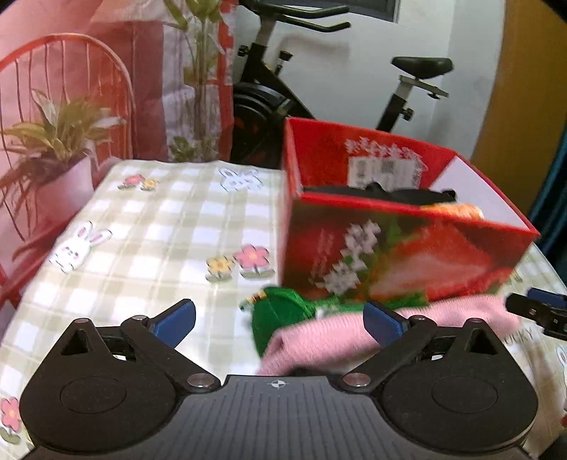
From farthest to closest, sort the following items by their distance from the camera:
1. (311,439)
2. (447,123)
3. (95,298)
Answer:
(447,123), (95,298), (311,439)

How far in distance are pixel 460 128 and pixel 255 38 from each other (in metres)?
0.91

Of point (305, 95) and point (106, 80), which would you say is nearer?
point (106, 80)

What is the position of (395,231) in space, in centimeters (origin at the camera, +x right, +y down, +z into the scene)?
(9.6, -0.6, 20.5)

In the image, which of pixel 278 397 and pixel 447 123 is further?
pixel 447 123

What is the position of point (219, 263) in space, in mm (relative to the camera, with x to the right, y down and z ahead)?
(-71, 29, 306)

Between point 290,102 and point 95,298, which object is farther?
point 290,102

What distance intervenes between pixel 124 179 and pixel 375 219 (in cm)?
45.0

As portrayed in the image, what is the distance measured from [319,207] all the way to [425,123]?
4.212ft

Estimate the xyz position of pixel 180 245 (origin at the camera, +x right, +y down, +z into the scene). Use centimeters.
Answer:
(-12.7, 0.8, 32.2)

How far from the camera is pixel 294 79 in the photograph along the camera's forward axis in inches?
44.88

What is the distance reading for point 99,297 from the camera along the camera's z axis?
0.797 feet

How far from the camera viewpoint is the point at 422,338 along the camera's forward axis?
77mm

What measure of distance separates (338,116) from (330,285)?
3.895 ft

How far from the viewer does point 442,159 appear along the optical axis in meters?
0.38

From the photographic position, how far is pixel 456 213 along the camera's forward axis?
24.7 centimetres

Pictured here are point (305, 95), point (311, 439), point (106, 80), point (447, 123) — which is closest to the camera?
point (311, 439)

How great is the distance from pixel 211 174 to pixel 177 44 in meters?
0.42

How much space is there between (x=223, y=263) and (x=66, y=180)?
0.35 metres

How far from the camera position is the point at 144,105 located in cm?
50.7

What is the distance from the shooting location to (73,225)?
32.4 cm

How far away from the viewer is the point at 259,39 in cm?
82.7

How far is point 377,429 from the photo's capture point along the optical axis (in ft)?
0.14
